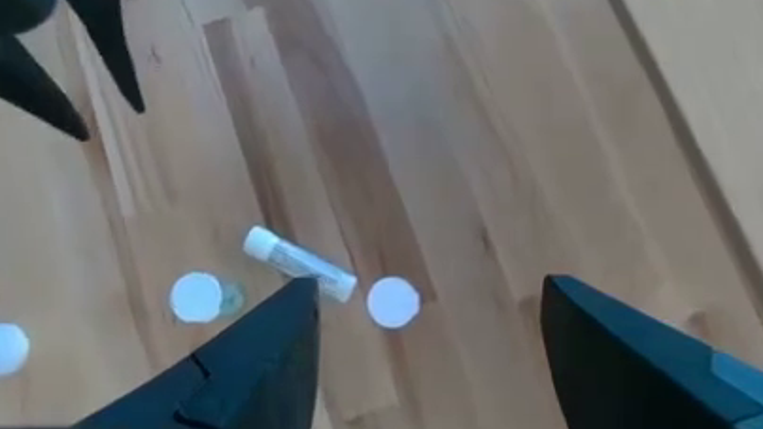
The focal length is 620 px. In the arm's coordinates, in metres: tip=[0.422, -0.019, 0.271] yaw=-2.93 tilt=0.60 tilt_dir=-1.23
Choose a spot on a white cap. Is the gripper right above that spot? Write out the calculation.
White cap: pixel (393, 299)
Spot straight below the gripper: (439, 330)
Error right in the picture ≈ -0.024 m
Error up in the picture ≈ 0.014 m
Picture right, in the arm's axes = (cos(yaw), sin(yaw)) = (cos(-2.93), sin(-2.93)) = (-0.978, -0.210)
Picture up, in the arm's axes = (-sin(yaw), cos(yaw)) = (0.210, -0.978)
Move = error right * picture right + error up * picture up = -0.024 * (-0.978, -0.210) + 0.014 * (0.210, -0.978) = (0.026, -0.009) m
Goal = tip + move = (0.422, -0.019) + (0.026, -0.009) = (0.448, -0.028) m
Length of the move = sqrt(0.026^2 + (-0.009)^2) = 0.028 m
Lined up (within 0.02 m)? 0.028 >= 0.02, so no
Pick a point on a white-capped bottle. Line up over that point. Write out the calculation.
White-capped bottle: pixel (267, 248)
Spot straight below the gripper: (439, 330)
Error right in the picture ≈ -0.107 m
Error up in the picture ≈ 0.050 m
Picture right, in the arm's axes = (cos(yaw), sin(yaw)) = (cos(-2.93), sin(-2.93)) = (-0.978, -0.210)
Picture up, in the arm's axes = (-sin(yaw), cos(yaw)) = (0.210, -0.978)
Move = error right * picture right + error up * picture up = -0.107 * (-0.978, -0.210) + 0.050 * (0.210, -0.978) = (0.115, -0.026) m
Goal = tip + move = (0.422, -0.019) + (0.115, -0.026) = (0.537, -0.045) m
Length of the move = sqrt(0.115^2 + (-0.026)^2) = 0.118 m
Lined up to begin with (within 0.02 m)? 0.118 >= 0.02, so no
